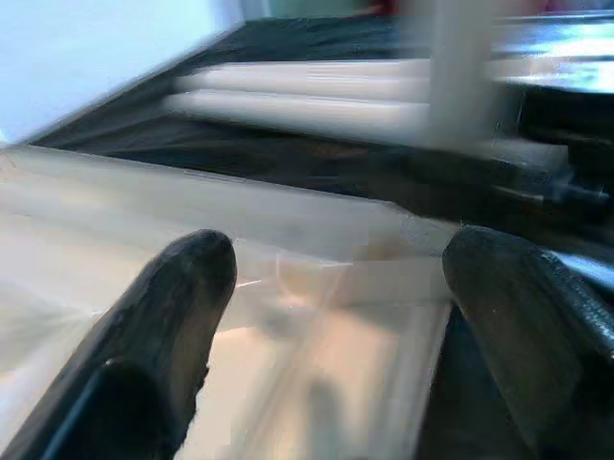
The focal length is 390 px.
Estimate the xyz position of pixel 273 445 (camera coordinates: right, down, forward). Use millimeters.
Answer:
(-16, 90, 161)

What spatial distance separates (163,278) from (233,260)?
2.9cm

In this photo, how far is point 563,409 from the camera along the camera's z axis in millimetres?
61

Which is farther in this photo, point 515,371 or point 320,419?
point 320,419

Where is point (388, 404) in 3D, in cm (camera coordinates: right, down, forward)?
(3.3, 7.6, 16.8)

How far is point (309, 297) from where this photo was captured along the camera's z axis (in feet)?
0.672

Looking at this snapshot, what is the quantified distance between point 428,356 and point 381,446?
47 millimetres

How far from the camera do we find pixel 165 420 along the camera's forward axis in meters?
0.063

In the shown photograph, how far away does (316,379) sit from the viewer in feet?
0.589

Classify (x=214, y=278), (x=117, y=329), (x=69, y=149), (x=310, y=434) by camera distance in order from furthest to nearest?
(x=69, y=149) → (x=310, y=434) → (x=214, y=278) → (x=117, y=329)

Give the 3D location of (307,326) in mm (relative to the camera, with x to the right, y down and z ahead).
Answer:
(-2, 49, 196)

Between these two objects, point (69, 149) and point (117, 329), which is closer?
point (117, 329)

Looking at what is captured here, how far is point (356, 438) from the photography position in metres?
0.159

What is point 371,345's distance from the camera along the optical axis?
0.187 metres

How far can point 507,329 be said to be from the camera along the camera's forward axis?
0.241ft

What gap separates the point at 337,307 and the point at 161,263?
14.1cm

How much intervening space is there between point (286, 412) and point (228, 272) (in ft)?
0.343

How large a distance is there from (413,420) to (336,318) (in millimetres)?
58

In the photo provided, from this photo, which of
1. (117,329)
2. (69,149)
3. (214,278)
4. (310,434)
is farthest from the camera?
(69,149)

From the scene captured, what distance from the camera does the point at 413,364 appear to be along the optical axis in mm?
181

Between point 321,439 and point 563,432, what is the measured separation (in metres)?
0.120

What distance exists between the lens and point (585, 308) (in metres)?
0.061

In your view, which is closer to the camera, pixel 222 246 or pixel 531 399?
pixel 531 399
